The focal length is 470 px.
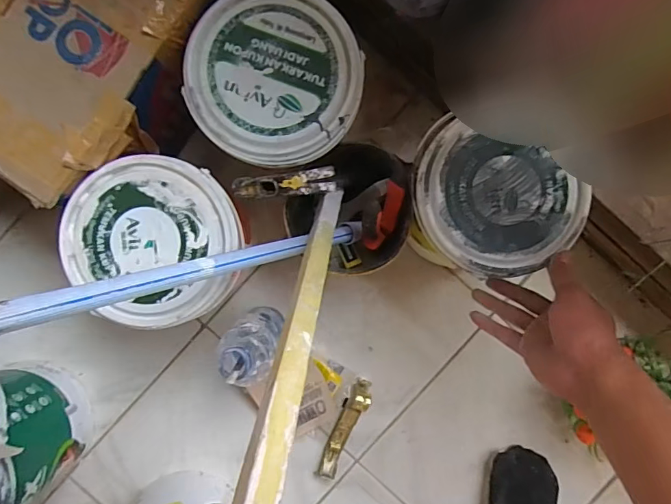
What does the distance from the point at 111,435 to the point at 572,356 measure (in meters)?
0.64

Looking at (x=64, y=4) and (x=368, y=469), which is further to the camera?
(x=368, y=469)

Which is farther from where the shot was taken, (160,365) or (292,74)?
(160,365)

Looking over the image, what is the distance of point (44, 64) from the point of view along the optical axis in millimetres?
446

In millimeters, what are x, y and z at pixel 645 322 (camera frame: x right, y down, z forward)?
(462, 105, 694)

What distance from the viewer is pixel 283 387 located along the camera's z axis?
289mm

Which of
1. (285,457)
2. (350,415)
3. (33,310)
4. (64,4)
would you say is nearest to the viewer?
(285,457)

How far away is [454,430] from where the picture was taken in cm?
69.8

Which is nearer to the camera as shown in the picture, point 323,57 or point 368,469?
point 323,57

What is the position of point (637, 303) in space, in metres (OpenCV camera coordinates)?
(0.449, 0.077, 0.692)

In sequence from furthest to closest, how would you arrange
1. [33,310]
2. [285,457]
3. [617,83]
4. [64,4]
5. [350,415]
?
[350,415], [617,83], [64,4], [33,310], [285,457]

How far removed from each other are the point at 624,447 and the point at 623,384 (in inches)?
1.85

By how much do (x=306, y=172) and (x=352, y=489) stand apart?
488 millimetres

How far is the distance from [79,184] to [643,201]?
0.65m

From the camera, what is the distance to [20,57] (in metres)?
0.45

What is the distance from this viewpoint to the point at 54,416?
0.60 meters

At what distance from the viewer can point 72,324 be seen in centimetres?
67.1

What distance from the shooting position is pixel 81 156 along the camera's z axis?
458 millimetres

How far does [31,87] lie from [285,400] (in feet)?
1.30

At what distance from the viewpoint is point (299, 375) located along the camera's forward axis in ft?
0.99

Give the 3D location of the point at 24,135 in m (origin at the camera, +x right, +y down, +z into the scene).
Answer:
(-0.298, -0.112, 0.446)

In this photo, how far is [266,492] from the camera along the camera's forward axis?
0.23m

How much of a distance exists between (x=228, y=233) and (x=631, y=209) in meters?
0.49
